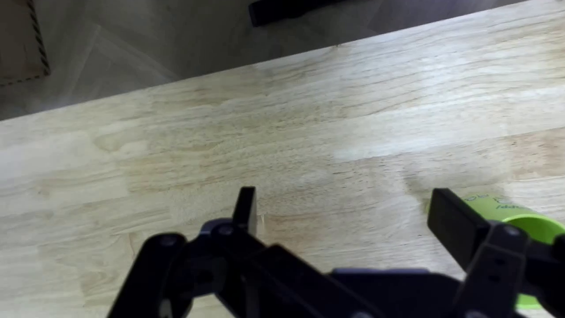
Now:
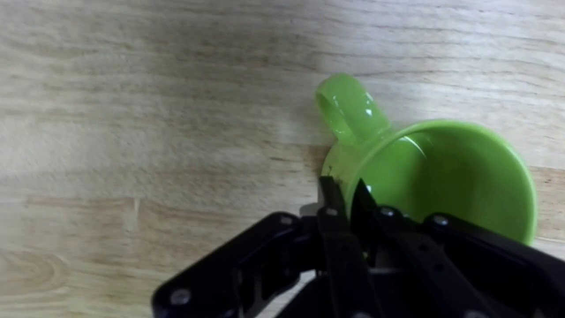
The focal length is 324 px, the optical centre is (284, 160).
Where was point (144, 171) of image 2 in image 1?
[263, 199]
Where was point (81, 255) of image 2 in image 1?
hidden
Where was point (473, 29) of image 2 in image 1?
[434, 67]
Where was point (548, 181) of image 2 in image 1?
[514, 143]
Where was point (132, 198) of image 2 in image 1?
[260, 215]
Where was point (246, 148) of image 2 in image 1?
[317, 171]
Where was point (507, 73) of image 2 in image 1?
[464, 86]
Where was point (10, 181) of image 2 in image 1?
[193, 222]
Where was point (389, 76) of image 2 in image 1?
[390, 108]
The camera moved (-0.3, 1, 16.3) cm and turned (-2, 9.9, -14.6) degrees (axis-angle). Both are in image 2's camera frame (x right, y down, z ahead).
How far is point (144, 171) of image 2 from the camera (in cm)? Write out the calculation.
Match in image 1: (263, 199)
Lens distortion: small
Without the rotation = (263, 199) rotated by (2, -9.9, 14.6) degrees = (198, 175)
Shift in x = 198 - 144 = 54 px
Pixels from centre = 198 - 284 = -86 px
Depth = (focal length × move right - pixels from centre × move ahead) / shift = (324 × (-0.3) - (-86) × 16.3) / 54 = (-97.2 - (-1401.8)) / 54 = 1304.6 / 54 = 24.2 cm
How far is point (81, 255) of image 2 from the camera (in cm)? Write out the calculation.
Match in image 1: hidden, so can't triangulate
Depth ≈ 25.1 cm
